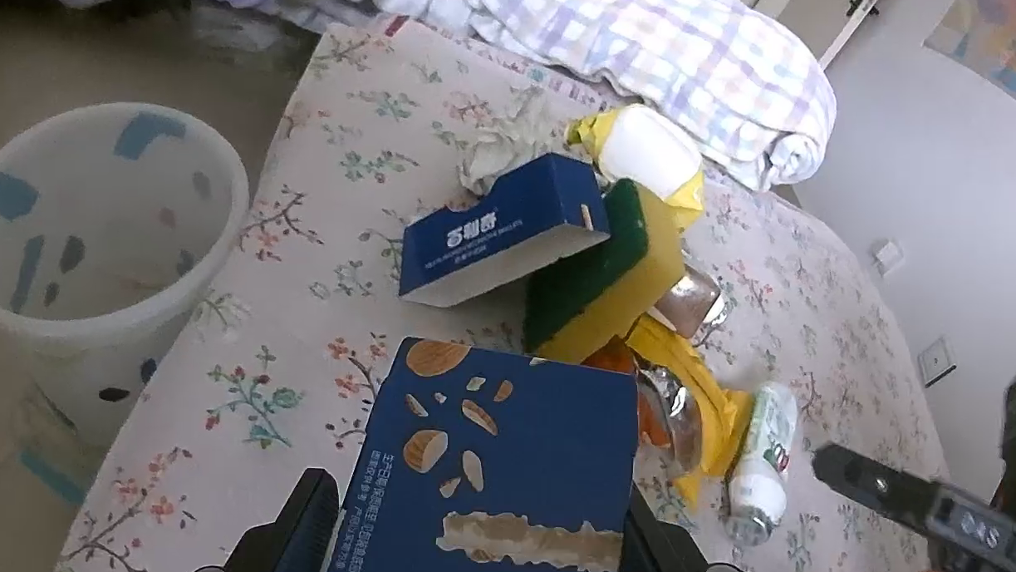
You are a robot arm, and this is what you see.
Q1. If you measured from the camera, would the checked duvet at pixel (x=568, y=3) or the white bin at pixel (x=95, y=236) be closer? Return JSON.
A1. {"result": "white bin"}

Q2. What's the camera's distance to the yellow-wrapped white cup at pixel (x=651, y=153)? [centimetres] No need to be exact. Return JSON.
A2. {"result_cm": 35}

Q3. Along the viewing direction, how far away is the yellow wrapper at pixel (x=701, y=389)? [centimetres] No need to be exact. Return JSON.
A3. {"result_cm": 26}

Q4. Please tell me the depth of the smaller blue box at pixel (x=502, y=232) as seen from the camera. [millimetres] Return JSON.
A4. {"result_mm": 221}

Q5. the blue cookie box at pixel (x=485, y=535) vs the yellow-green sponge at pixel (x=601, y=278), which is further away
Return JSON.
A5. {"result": "yellow-green sponge"}

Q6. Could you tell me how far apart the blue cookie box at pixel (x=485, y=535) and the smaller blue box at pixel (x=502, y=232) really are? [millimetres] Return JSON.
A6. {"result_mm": 159}

